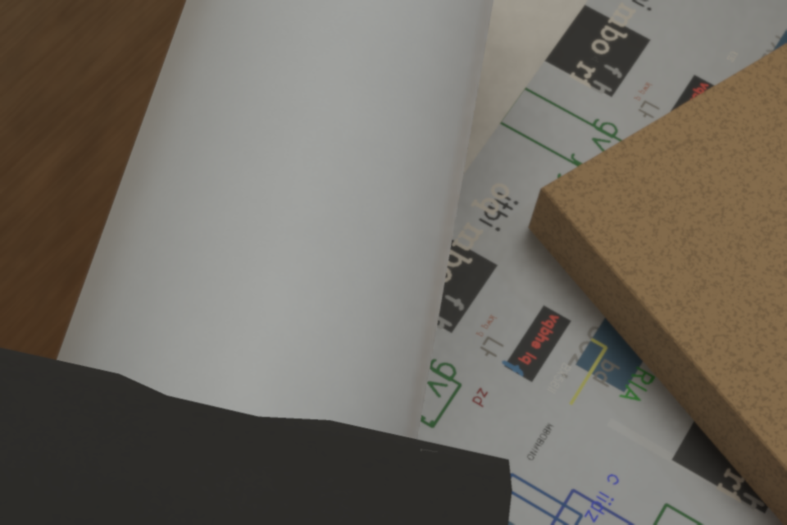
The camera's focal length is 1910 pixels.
pixel 182,328 observed depth (m) = 0.302
d(pixel 85,158, pixel 182,328) (m) = 0.931
shallower of pixel 643,481 and pixel 85,158 = pixel 643,481
pixel 191,24 distance from viewpoint (m) = 0.374
how much farther pixel 610,280 is than pixel 204,445 (m) = 0.564
dist pixel 707,354 to pixel 191,24 (m) = 0.483
camera depth of pixel 707,354 (m) = 0.816
pixel 204,445–pixel 610,280 distance (m) = 0.577
